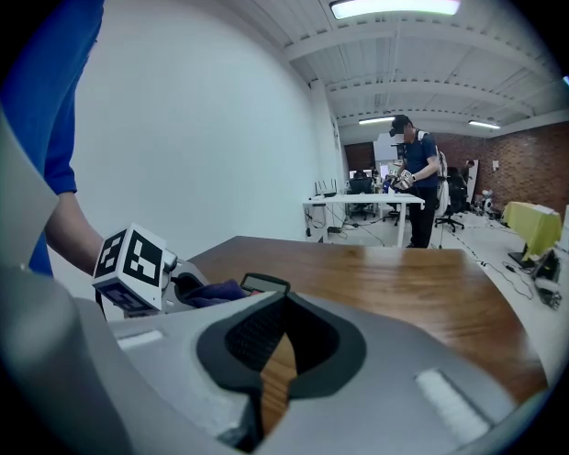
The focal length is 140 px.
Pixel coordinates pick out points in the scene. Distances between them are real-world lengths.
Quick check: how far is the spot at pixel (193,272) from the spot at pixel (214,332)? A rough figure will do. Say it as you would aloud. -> twenty-two centimetres
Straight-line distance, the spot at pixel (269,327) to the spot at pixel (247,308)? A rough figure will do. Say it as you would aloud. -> two centimetres
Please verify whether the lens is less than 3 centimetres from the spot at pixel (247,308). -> no
